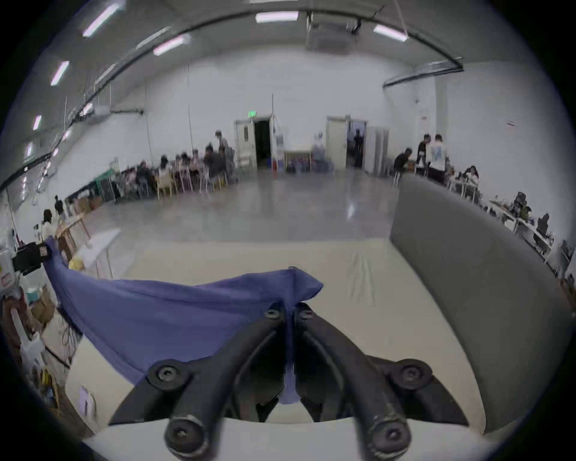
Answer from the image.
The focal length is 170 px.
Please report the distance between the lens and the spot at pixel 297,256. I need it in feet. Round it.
4ft.
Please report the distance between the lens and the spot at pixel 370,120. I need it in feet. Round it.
18ft.
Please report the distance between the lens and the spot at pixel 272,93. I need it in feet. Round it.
16ft.
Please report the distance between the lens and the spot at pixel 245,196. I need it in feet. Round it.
13ft.
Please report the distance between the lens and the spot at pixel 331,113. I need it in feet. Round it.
18ft.
